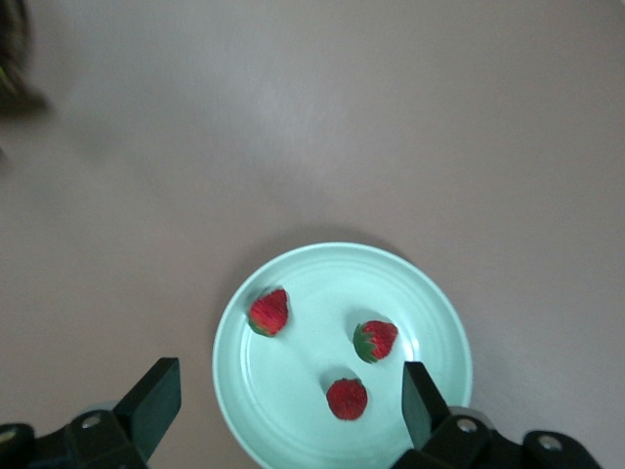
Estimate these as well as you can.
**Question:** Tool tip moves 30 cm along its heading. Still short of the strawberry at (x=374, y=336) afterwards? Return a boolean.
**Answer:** False

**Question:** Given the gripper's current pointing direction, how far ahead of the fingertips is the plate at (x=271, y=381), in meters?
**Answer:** 0.147 m.

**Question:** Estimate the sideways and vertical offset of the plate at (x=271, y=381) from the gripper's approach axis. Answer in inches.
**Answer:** 1.0 in left and 2.8 in down.

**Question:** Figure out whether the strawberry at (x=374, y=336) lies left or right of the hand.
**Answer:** Right.

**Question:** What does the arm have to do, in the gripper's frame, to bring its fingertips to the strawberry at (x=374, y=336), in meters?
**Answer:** 0.054 m right, 0.021 m down and 0.116 m forward.

